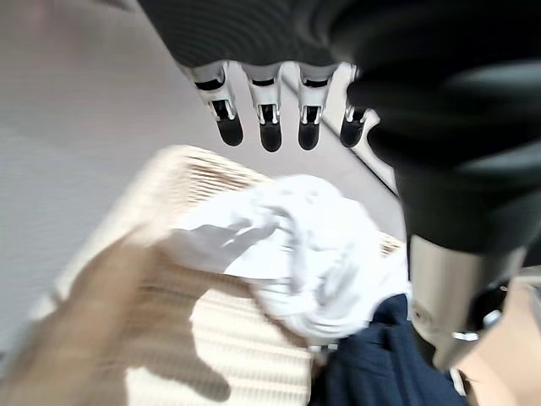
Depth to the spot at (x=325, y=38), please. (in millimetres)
Around 59 millimetres.

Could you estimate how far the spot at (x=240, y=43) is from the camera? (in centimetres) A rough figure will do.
Around 7 centimetres.

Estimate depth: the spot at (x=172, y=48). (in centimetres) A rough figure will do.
Around 8 centimetres.

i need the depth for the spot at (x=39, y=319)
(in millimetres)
Around 123 millimetres.

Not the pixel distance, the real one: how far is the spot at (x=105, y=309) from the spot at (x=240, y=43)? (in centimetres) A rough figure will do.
Around 17 centimetres.

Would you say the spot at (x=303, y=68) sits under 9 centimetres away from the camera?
No.

